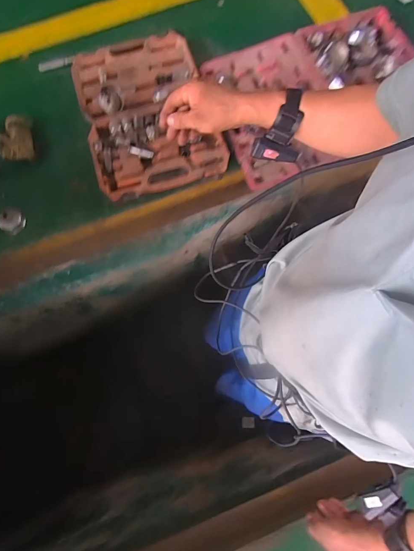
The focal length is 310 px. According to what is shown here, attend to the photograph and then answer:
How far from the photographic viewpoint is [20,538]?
44.76 inches

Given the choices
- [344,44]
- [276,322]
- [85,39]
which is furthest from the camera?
[85,39]

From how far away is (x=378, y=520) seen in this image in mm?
447

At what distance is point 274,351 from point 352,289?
0.689ft

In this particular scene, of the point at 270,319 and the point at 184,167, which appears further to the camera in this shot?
the point at 184,167

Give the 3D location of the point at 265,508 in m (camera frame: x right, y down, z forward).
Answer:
(0.146, 0.584, 0.749)

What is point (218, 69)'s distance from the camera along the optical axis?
3.587ft

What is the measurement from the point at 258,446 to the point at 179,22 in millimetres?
1579

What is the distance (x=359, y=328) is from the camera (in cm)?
29.6

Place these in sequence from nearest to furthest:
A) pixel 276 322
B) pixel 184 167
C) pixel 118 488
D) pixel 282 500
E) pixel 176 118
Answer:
pixel 276 322, pixel 176 118, pixel 282 500, pixel 184 167, pixel 118 488

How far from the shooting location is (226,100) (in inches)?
18.20

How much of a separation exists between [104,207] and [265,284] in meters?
0.67

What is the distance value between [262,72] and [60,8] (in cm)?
98.1

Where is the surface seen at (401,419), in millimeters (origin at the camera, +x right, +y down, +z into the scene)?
(163, 122, 263)

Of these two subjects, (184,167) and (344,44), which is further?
(344,44)

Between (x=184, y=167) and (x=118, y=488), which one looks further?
(x=118, y=488)

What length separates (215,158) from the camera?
94.7cm

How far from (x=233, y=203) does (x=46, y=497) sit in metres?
1.73

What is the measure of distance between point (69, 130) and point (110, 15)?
52.9 cm

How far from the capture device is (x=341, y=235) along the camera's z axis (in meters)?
0.34

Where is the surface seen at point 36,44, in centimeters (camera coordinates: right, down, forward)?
(-63.7, -85.6, 116.0)

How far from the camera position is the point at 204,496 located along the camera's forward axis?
91.4 centimetres

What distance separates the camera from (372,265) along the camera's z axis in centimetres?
26.6
